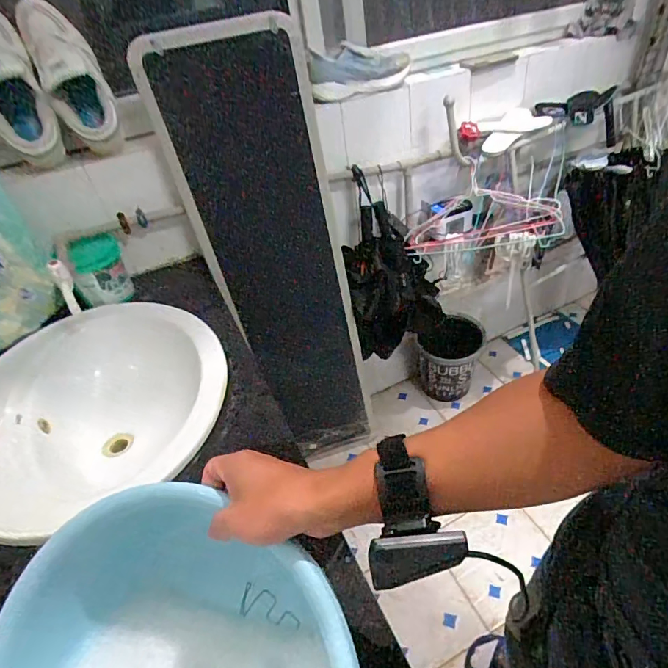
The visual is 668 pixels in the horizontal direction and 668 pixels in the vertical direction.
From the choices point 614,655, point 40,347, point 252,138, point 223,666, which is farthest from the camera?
point 252,138

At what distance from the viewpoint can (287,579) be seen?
462mm

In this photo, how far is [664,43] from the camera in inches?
48.66

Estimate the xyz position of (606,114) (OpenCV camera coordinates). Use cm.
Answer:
(77.7, -61.9, 125.2)

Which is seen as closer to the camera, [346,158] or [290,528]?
[290,528]

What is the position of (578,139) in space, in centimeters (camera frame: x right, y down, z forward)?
(73.4, -57.7, 132.0)

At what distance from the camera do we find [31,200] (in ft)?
3.157

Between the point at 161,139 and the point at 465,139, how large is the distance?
2.455 feet

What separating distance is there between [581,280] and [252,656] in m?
1.813

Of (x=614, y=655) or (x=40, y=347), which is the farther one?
(x=40, y=347)

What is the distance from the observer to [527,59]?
4.002ft

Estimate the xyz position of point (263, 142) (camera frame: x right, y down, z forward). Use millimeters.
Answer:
(-160, -445, 1096)

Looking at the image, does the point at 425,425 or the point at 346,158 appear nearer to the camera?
the point at 346,158

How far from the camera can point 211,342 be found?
89.9 centimetres

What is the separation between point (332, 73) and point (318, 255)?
0.436 metres

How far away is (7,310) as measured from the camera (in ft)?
3.167

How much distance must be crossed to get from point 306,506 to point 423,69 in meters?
1.246

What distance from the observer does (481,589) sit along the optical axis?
3.748 feet

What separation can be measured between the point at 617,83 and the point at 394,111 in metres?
0.705

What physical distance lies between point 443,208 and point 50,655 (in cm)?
126.2

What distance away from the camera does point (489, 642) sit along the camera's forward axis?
3.339ft

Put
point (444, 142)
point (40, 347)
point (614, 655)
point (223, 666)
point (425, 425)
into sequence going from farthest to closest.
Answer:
point (425, 425), point (444, 142), point (40, 347), point (223, 666), point (614, 655)

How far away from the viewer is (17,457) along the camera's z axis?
71.0cm
